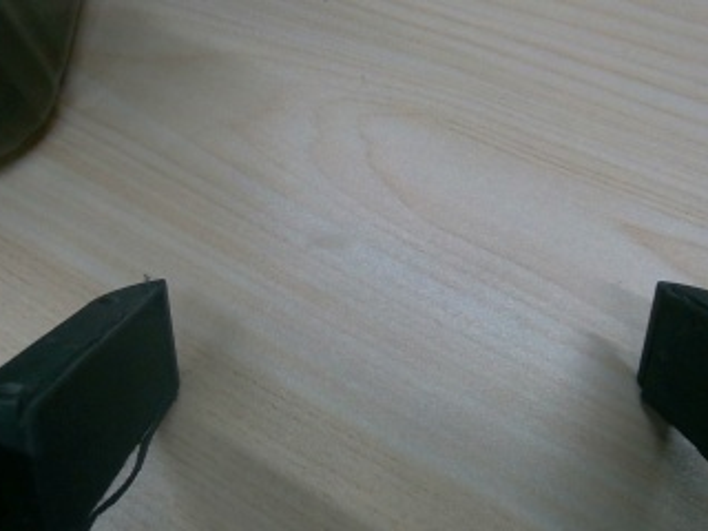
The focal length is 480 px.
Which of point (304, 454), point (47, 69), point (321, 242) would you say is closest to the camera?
point (304, 454)

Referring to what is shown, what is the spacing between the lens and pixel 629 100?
0.13 meters

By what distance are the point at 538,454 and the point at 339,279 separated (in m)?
0.05

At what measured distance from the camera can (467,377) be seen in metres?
0.10

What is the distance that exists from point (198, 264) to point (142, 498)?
50 mm

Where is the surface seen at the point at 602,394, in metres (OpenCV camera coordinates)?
(0.051, 0.026, 0.096)

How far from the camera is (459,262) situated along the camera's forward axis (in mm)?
111

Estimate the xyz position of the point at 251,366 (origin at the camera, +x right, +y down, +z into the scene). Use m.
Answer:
(-0.022, 0.021, 0.101)

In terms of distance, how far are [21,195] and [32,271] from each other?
0.076 feet

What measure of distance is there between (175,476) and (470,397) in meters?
0.06

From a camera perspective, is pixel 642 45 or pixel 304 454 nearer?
pixel 304 454

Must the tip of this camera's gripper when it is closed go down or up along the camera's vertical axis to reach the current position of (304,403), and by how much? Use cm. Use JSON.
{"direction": "down", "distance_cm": 1.9}

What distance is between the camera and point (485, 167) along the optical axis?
0.403 ft

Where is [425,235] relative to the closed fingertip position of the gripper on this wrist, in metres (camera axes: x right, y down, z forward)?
(0.006, -0.016, 0.002)

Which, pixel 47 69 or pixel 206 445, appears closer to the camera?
pixel 206 445

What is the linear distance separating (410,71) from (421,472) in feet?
0.35

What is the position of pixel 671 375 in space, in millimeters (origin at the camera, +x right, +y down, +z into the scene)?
(53, 18, 78)

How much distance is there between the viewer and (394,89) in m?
0.14

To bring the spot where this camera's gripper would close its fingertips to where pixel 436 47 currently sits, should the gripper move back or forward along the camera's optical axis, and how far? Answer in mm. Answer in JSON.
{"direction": "forward", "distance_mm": 31}

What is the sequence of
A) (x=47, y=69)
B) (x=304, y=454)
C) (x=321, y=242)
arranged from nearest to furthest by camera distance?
(x=304, y=454)
(x=321, y=242)
(x=47, y=69)

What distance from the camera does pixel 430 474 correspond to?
0.09 meters

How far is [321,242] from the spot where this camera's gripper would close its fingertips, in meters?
0.02

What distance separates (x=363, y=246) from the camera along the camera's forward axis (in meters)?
0.11

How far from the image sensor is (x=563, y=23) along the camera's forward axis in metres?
0.15

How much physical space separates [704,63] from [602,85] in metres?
0.03

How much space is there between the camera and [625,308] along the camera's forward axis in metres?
0.10

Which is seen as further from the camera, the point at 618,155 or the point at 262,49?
the point at 262,49
